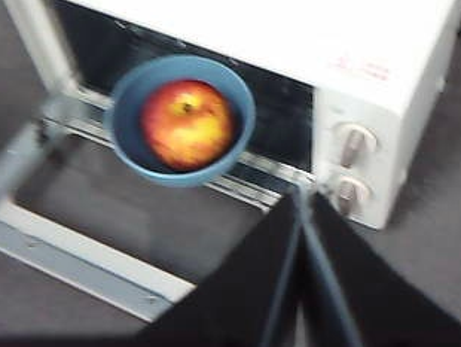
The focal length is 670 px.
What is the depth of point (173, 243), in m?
0.625
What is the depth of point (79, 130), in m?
0.697
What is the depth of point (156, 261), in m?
0.614
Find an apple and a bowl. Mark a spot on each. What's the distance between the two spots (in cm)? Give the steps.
Apple: at (185, 116), depth ≈ 54.6 cm
Bowl: at (136, 87), depth ≈ 57.1 cm
Offset across the image ≈ 5.2 cm
Depth offset = 57.1 - 54.6 = 2.5 cm
Distance = √(offset across the image² + depth offset²) = √(5.2² + 2.5²) = 5.8 cm
